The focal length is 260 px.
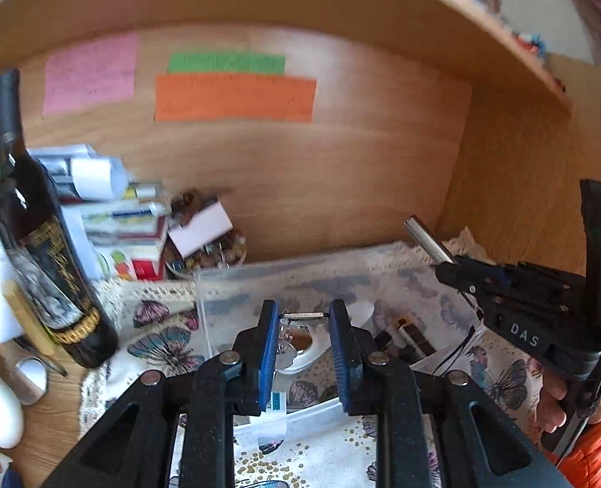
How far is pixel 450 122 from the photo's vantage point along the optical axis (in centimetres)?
38.9

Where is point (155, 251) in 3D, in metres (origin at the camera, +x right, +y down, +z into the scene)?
(-0.152, 0.008, 0.247)

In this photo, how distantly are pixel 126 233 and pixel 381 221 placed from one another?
0.41 meters

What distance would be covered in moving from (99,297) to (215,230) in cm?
15.9

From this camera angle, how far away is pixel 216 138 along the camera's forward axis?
0.30 meters

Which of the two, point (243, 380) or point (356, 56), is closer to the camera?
point (243, 380)

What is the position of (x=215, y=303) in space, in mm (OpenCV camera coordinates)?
(-100, 70, 295)

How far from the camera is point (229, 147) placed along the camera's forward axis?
317 mm

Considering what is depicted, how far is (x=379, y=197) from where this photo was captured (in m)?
0.43

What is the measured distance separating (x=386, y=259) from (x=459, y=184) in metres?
0.23

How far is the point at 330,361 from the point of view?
25.1 centimetres

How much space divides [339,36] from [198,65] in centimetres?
18.4

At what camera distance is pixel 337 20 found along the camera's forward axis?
19.6 centimetres

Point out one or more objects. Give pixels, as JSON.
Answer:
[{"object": "clear plastic box", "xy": [305, 265]}, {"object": "key ring", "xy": [304, 316]}, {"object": "dark wine bottle", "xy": [44, 265]}]

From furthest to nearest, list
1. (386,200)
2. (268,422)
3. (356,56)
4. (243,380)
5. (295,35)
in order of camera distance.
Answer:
(386,200) → (356,56) → (295,35) → (268,422) → (243,380)

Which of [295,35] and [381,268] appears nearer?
[295,35]

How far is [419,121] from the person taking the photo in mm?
375

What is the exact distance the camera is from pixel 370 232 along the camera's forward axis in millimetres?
471
